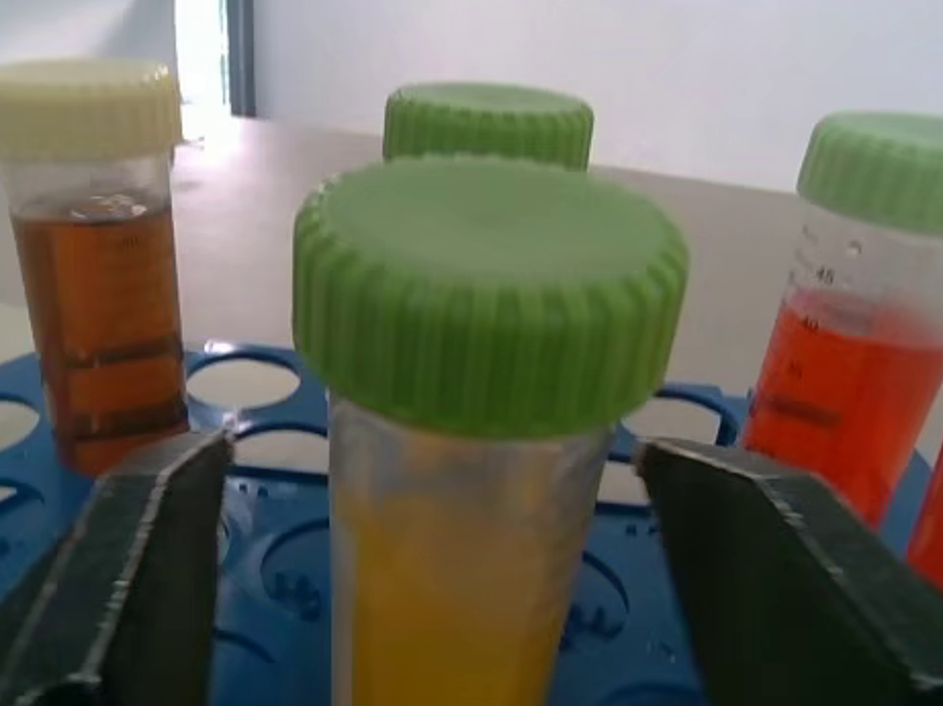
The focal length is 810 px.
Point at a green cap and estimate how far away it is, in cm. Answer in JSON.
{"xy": [481, 295], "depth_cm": 6.8}
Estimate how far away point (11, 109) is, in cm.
13.7
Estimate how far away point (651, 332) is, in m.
0.07
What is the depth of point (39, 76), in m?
0.14
